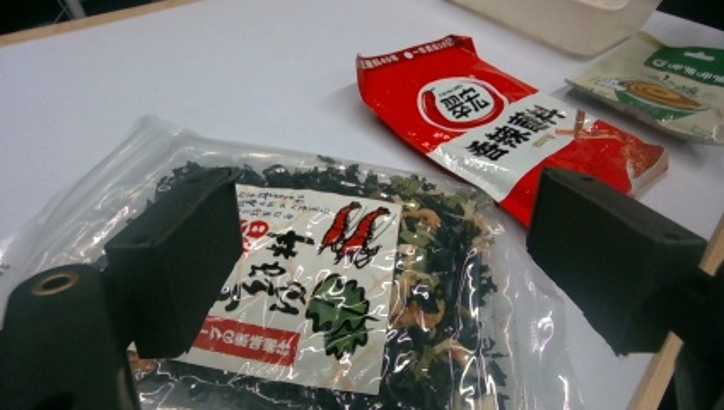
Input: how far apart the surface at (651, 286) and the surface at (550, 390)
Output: ~11.5 cm.
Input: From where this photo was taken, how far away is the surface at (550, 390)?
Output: ~16.0 cm.
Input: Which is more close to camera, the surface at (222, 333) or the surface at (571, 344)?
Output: The surface at (222, 333).
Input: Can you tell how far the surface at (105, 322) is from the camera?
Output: ~5.6 cm.
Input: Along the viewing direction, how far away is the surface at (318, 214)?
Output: ~19.6 cm.
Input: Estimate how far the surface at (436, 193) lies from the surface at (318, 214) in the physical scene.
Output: ~7.2 cm.
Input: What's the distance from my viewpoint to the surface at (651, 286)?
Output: ~7.0 cm.
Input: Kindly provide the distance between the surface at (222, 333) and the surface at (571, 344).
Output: ~16.3 cm.
